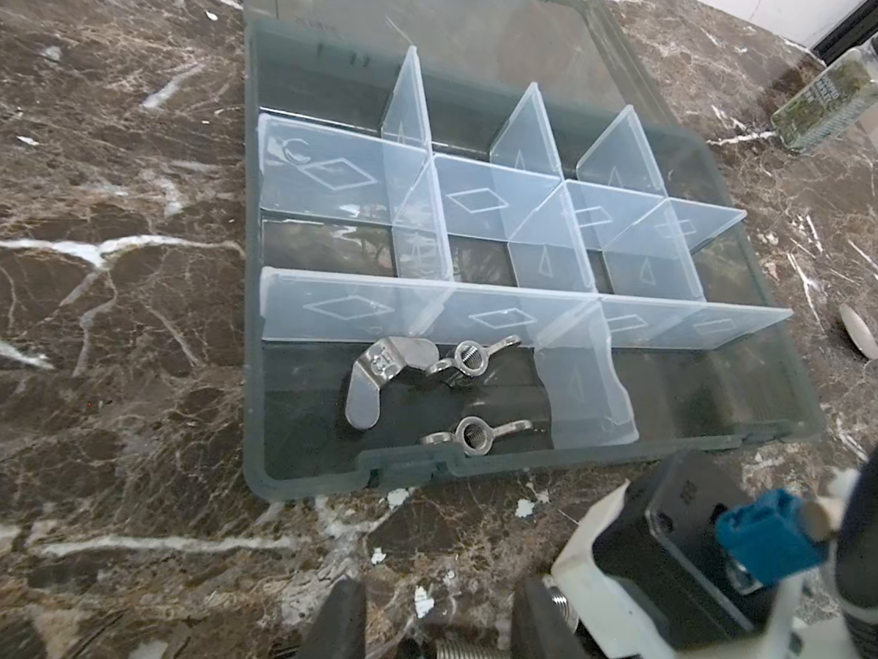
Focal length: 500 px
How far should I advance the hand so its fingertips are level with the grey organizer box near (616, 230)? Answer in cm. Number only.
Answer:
23.1
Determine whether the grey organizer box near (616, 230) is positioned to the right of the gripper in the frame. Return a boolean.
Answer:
true
